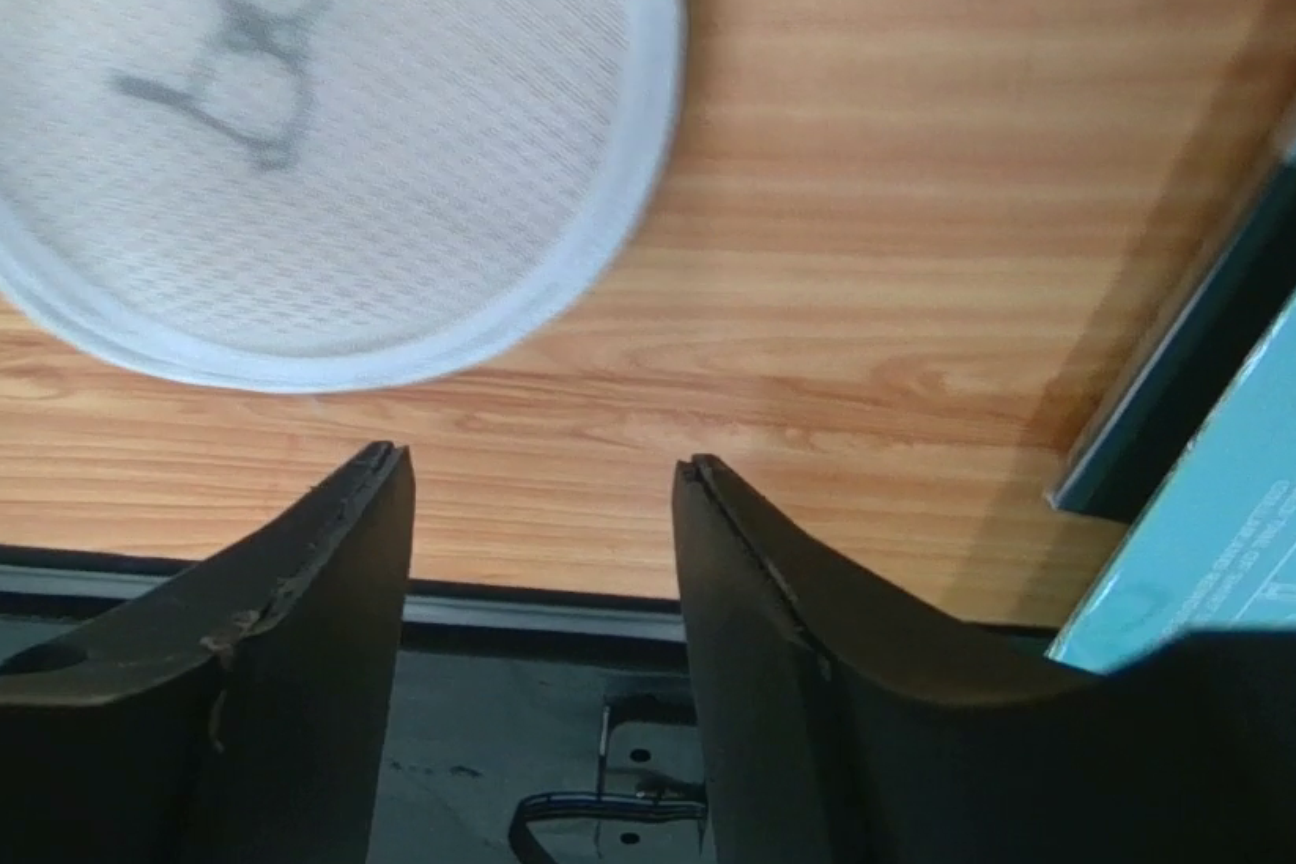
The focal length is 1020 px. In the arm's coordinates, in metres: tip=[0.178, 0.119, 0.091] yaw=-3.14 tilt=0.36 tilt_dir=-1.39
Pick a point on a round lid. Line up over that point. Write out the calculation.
Round lid: at (271, 21)
Spot straight below the gripper: (566, 248)
Offset right in the picture ≈ -0.057 m
Offset up in the picture ≈ 0.047 m
Picture right, in the arm's axes = (cos(yaw), sin(yaw)) = (cos(-3.14), sin(-3.14)) = (-1.000, -0.002)
Picture up, in the arm's axes = (-sin(yaw), cos(yaw)) = (0.002, -1.000)
Move = offset right * picture right + offset up * picture up = -0.057 * (-1.000, -0.002) + 0.047 * (0.002, -1.000) = (0.057, -0.047) m
Target = tip + move = (0.178, 0.119) + (0.057, -0.047) = (0.235, 0.072) m
Length of the move = sqrt(0.057^2 + (-0.047)^2) = 0.074 m
Already lined up (within 0.02 m)? 0.074 >= 0.02, so no
